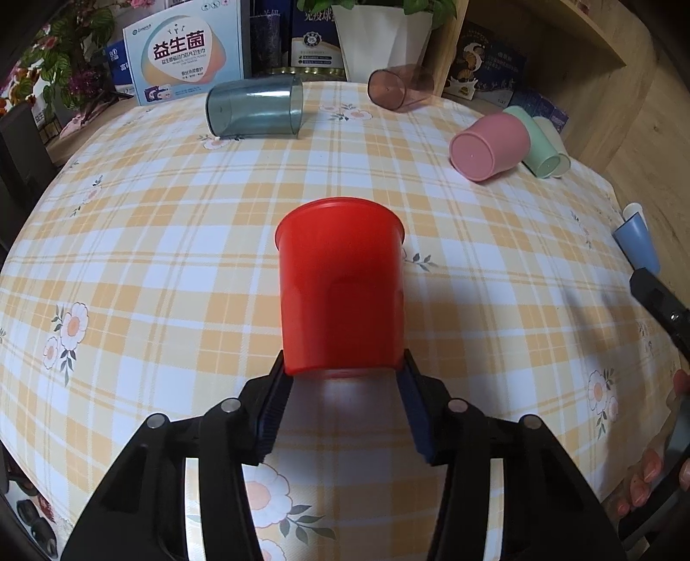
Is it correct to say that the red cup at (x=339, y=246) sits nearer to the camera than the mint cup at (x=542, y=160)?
Yes
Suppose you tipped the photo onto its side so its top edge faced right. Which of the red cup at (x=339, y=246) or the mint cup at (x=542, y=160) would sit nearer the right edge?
The mint cup
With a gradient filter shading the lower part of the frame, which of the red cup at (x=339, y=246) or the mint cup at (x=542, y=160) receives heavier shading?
The red cup
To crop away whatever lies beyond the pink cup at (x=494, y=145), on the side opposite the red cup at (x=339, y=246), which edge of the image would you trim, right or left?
Right
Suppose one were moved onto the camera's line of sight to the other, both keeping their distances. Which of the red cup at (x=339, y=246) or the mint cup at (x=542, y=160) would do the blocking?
The red cup
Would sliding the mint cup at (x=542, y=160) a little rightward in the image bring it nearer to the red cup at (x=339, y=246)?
No
